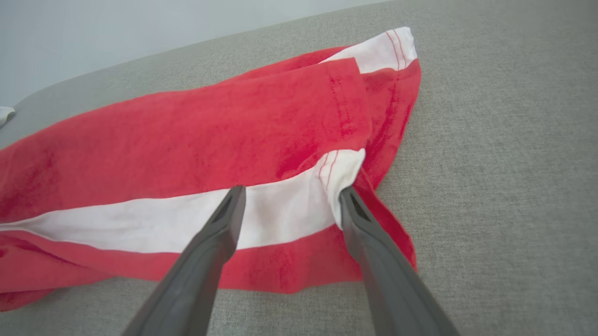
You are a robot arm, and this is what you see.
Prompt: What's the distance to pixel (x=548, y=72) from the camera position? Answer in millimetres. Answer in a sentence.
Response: Measured from the camera, pixel (x=548, y=72) is 157 millimeters away.

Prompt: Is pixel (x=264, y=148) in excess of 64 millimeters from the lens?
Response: Yes

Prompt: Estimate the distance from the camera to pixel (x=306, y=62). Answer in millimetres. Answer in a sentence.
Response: The camera depth at pixel (x=306, y=62) is 193 millimeters.

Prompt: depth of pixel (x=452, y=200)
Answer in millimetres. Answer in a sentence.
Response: The camera is separated from pixel (x=452, y=200) by 128 millimeters.

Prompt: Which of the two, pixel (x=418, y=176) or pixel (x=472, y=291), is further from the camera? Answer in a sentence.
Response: As for pixel (x=418, y=176) and pixel (x=472, y=291), the farther away is pixel (x=418, y=176).

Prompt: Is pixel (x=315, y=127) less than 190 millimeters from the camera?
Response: Yes

